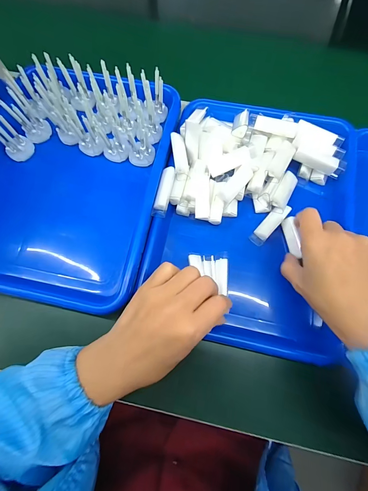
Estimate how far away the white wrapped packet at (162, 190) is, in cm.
32.9
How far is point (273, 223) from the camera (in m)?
0.330
